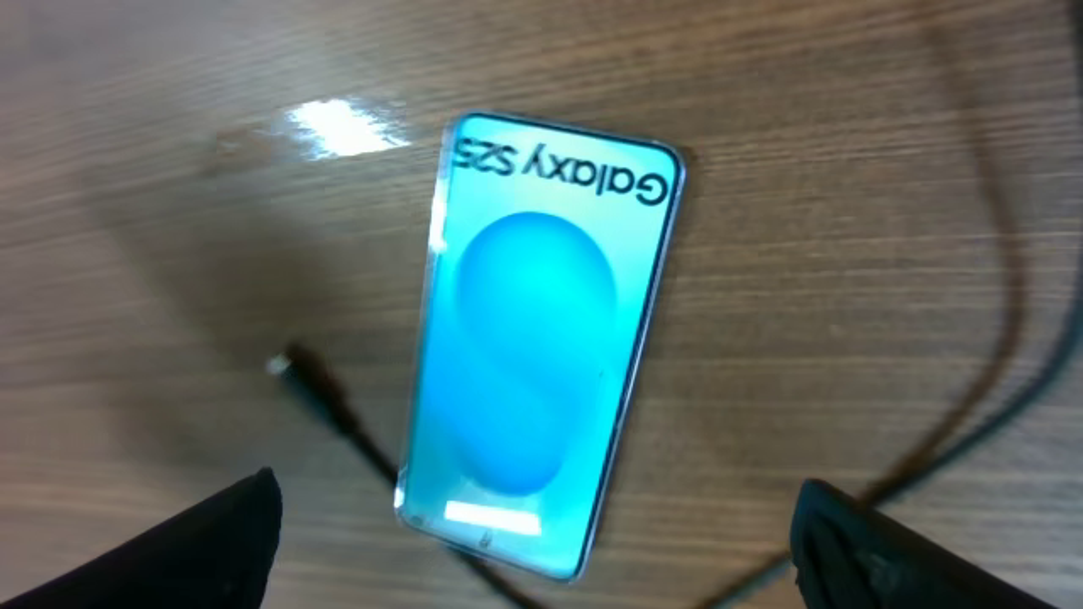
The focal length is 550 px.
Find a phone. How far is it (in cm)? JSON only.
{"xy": [559, 193], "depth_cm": 15.5}
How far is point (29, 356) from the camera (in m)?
0.25
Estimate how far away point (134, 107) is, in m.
0.20
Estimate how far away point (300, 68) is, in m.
0.18
